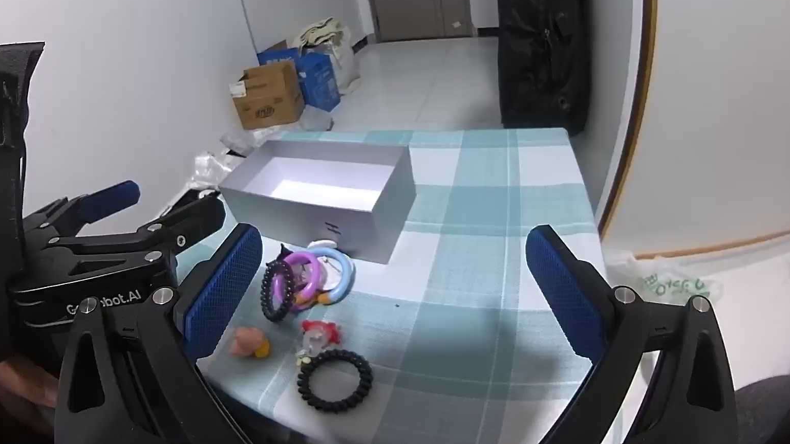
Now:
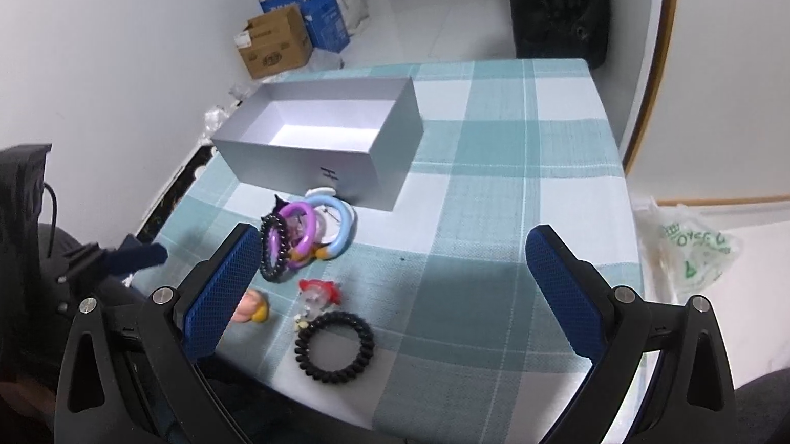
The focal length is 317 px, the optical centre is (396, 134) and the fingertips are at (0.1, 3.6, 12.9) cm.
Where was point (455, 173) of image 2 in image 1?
[445, 232]
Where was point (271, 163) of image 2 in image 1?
[274, 214]
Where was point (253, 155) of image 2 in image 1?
[257, 205]
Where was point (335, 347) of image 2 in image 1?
[336, 381]
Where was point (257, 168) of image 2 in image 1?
[260, 217]
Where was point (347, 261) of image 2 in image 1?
[347, 306]
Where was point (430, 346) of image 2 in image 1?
[423, 379]
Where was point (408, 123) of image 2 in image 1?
[404, 186]
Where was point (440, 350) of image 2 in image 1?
[432, 383]
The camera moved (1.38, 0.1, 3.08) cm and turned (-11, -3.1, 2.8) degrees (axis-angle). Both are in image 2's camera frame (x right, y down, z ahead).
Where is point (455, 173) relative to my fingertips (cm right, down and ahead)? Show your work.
Match in image 1: (445, 232)
Lens distortion: small
Without the rotation = (445, 232) rotated by (11, 3.1, -2.8) degrees = (464, 166)
Parallax in x = 464 − 455 = 9 px, too small to triangulate
Depth by eye ≈ 25.3 cm
Right of the camera ≈ 4.9 cm
Down from the camera ≈ 3.2 cm
Offset = (right, down, depth) − fingertips = (4.9, 3.2, 25.3) − (0.1, 3.6, 12.9) = (4.8, -0.4, 12.4) cm
Would closing now pinch that exact spot? no
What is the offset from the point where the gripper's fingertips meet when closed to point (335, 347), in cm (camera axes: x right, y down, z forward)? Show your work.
Match in image 1: (336, 381)
Lens distortion: too large to triangulate
Depth by eye ≈ 16.2 cm
Right of the camera ≈ -3.8 cm
Down from the camera ≈ 13.3 cm
Offset = (right, down, depth) − fingertips = (-3.8, 13.3, 16.2) − (0.1, 3.6, 12.9) = (-3.9, 9.7, 3.3) cm
Would closing now pinch that exact spot? no
